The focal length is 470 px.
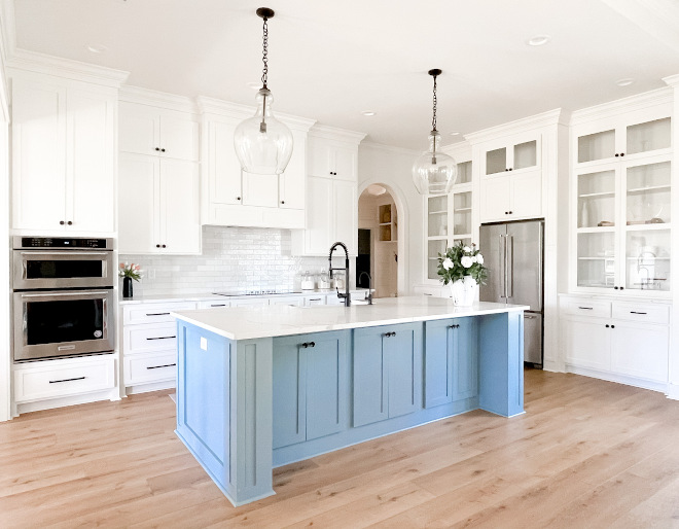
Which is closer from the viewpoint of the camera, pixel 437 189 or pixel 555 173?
pixel 437 189

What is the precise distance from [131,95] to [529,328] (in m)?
4.94

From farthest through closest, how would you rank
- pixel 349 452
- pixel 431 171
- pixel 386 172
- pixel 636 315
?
pixel 386 172, pixel 636 315, pixel 431 171, pixel 349 452

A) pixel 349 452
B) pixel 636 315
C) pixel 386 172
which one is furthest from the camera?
pixel 386 172

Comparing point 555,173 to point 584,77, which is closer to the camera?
point 584,77

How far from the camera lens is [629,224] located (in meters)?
4.84

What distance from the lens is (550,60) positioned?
12.6 feet

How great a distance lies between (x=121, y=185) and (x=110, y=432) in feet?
7.64

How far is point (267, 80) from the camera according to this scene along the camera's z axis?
4273 mm

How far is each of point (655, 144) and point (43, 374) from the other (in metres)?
6.02

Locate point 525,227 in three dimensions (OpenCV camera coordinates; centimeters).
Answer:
(218, -43, 547)

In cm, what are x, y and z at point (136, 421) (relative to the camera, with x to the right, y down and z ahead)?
(-156, 121, 359)

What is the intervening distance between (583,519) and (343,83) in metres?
3.78

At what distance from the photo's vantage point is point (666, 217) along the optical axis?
4594mm

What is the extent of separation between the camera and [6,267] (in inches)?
144

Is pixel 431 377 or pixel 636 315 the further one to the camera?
pixel 636 315

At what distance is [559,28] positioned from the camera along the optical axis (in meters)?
3.31

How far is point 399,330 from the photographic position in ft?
10.9

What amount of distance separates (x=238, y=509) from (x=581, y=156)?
5005 millimetres

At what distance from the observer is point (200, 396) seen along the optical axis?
2.85m

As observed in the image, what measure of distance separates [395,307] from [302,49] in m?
2.14

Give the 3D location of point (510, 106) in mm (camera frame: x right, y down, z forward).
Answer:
(1843, -1699, 5020)

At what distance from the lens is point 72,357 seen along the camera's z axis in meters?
3.92
